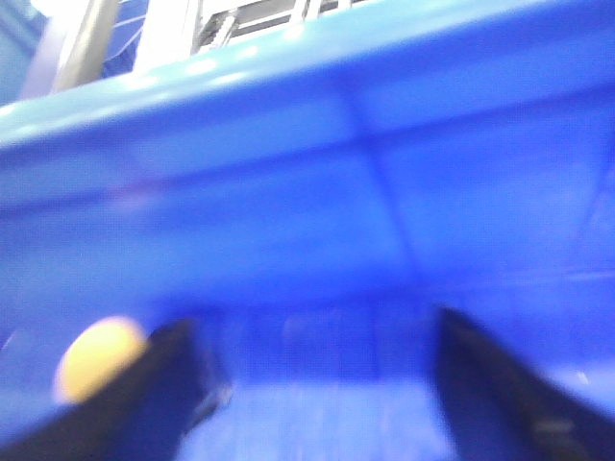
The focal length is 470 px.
distance from camera to the surface at x=544, y=283, in centimetres? -> Around 22 cm.
Depth reading at the surface at x=382, y=153, in centimetres? -> Around 14 cm.
Distance of the surface at x=494, y=186 from camera < 7 cm? -> No.
How far do you reckon the surface at x=530, y=342 is from the surface at x=485, y=83, in centimetres? -> Around 13 cm.
Please report the distance between the lens and the surface at x=485, y=83. Measure in centimetres. -> Around 12 cm.
